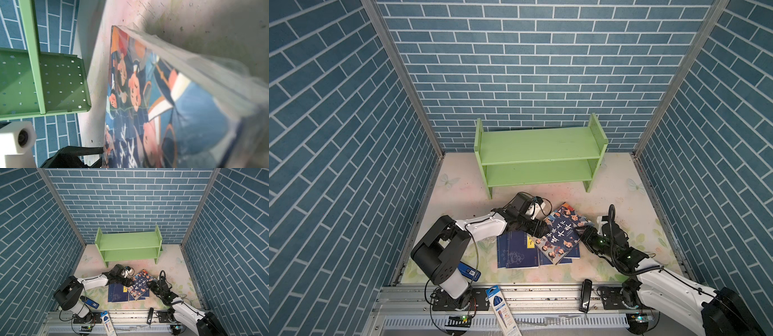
Query: Find the depth of the cartoon-face book at <164, 128>. Give it in mm. No need to be exact. Digits only.
Result: 74
Query: which one closer to camera, the light green shelf at <17, 83> or point <34, 167>?
Result: point <34, 167>
Query: Depth to point <242, 42>, please. Give it in mm. No need to be exact. Digits only.
Result: 92
Query: Depth to point <140, 114>, please. Give it in mm. No need to be exact. Digits only.
Result: 101
Query: How far is point <62, 28> from where the picture was taken? Give it in mm. No need to be exact. Digits only.
Result: 704
Query: How far is point <66, 117> from where the picture was taken? Give it in mm. No need to be exact. Digits only.
Result: 789
Query: Could you figure out which of point <47, 4> and point <46, 49> is farther away?
Result: point <46, 49>
